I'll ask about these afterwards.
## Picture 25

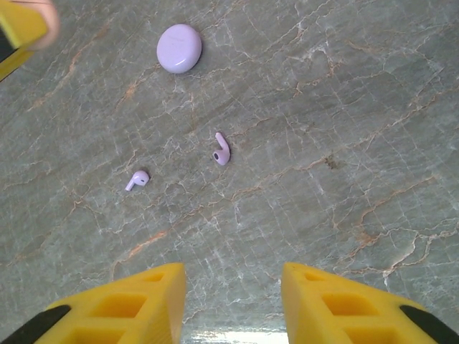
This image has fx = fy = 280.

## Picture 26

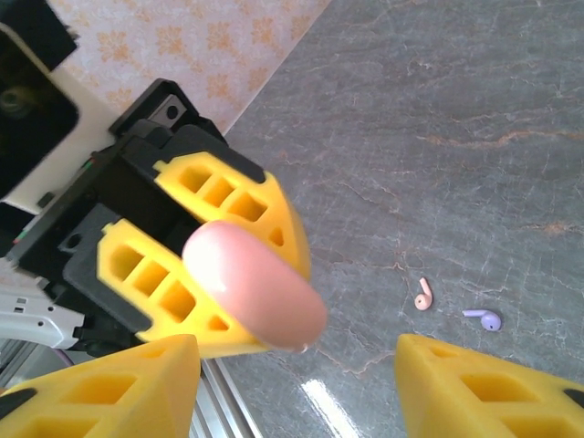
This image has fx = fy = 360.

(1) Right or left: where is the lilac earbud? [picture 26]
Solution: right
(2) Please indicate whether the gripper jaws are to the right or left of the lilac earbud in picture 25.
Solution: right
